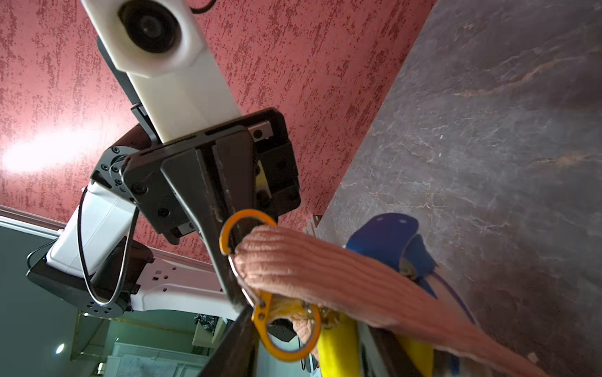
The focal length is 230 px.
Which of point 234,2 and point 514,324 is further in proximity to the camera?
point 234,2

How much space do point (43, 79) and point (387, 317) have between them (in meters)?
0.781

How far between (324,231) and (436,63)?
421 millimetres

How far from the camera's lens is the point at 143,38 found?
9.2 cm

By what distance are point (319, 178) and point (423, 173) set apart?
35.5cm

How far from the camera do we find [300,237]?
3.18 inches

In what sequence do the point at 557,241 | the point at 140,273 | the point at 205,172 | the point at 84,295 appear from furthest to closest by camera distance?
1. the point at 140,273
2. the point at 84,295
3. the point at 557,241
4. the point at 205,172

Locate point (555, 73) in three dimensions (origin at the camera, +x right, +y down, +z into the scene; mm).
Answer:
(266, -111, 237)

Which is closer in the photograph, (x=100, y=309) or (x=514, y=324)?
(x=514, y=324)

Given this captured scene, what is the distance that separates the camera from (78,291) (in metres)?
0.313

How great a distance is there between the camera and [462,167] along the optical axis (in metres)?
0.303

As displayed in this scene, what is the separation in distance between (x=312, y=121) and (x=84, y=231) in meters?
0.493

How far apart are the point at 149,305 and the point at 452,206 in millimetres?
450

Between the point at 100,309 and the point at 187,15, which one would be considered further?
the point at 100,309

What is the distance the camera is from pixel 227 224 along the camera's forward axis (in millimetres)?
98

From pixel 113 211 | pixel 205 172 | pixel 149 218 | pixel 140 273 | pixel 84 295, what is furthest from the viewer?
pixel 140 273

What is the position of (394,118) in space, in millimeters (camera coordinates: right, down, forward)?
(197, -137, 486)

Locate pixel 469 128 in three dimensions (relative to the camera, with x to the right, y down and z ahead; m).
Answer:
(0.229, -0.076, 0.312)

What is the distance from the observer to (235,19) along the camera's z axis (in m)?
0.509

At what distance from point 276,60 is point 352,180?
12.69 inches

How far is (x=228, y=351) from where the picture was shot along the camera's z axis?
71mm

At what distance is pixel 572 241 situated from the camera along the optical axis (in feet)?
0.620

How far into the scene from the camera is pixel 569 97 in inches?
8.62
